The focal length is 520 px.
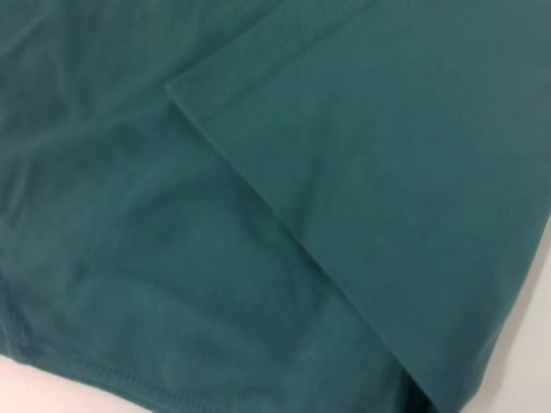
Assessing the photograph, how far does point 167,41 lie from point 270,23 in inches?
1.76

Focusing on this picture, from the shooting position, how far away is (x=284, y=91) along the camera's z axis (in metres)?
0.22

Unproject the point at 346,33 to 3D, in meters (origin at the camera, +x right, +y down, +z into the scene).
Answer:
(0.028, -0.073, 0.221)

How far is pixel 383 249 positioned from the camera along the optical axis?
0.20m

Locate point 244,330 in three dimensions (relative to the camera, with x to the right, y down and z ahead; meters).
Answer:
(-0.014, 0.047, 0.199)

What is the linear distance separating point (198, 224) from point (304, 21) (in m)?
0.10

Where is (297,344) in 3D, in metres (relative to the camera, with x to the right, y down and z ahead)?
(0.006, 0.052, 0.199)

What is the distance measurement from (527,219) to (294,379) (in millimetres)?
108

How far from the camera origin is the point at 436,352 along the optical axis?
195 millimetres

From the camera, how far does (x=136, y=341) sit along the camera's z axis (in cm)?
20.0

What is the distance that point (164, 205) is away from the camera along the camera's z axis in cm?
21.1

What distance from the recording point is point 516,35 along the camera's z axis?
216 mm

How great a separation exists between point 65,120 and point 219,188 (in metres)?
0.07

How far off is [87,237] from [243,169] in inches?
2.67

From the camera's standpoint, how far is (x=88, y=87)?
0.22m

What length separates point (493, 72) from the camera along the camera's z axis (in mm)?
214

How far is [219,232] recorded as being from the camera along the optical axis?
0.21 meters

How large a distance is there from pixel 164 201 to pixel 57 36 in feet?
0.29
